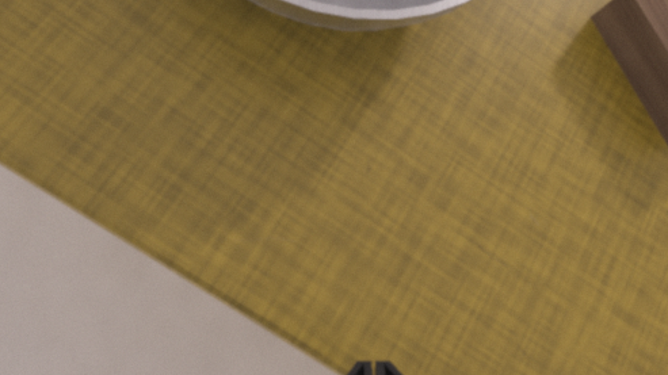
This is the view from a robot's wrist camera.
Operator: Which is the more faraway one, the spot at [106, 196] or the spot at [54, 271]?
Robot: the spot at [54, 271]
Operator: Next: depth of the spot at [511, 38] minus depth of the spot at [193, 161].
Robot: approximately 1.6 inches
Operator: I'd like the distance from the camera to the spot at [451, 333].
Robot: approximately 7.6 inches
Operator: Depth-wise, the spot at [12, 347] or the spot at [153, 248]: which comes first?
Robot: the spot at [153, 248]
Operator: Quick check: how far is the spot at [12, 347] from the spot at [193, 161]?
Robot: approximately 31.9 inches
